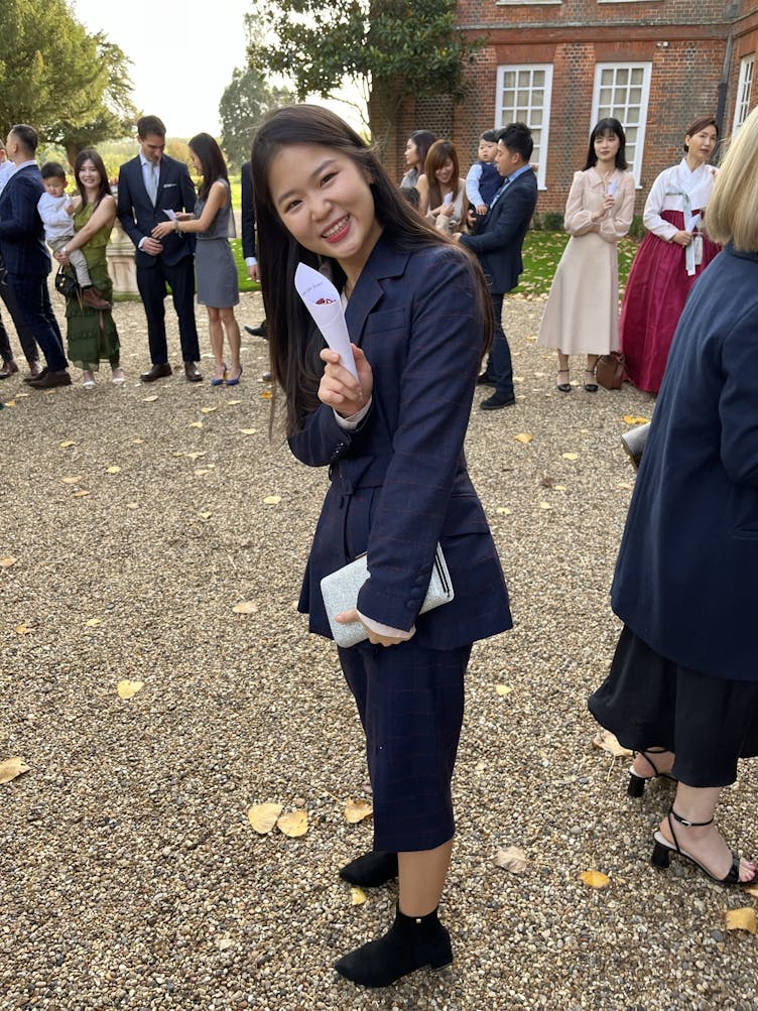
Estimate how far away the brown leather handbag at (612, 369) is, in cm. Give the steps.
Endpoints: (612, 352), (612, 390)
True size ≈ 32.6 cm
Size in the image = 390 - 352 = 38 px
Focal length ≈ 770 px
Depth = focal length * true size / size in the image = 770 * 32.6 / 38 = 660.6 cm
